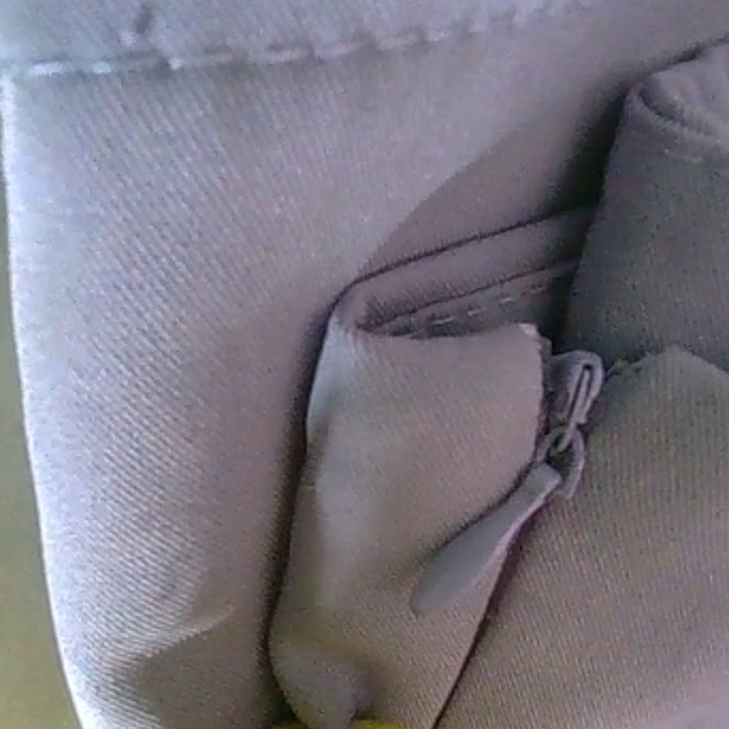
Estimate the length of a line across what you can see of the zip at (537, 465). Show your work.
True size ≈ 2.7 cm
Opposite edges: (456, 602), (600, 361)
Size in the image = √((600 − 456)² + (602 − 361)²) = 281 px
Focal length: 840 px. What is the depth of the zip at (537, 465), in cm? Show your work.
Distance from the camera = focal length × true size ÷ size in the image = 840 × 2.7 ÷ 281 = 8.1 cm
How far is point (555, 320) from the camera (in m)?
0.09
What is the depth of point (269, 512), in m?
0.07
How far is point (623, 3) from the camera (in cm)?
7.1
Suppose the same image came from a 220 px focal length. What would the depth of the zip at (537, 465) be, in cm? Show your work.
Distance from the camera = focal length × true size ÷ size in the image = 220 × 2.7 ÷ 281 = 2.1 cm
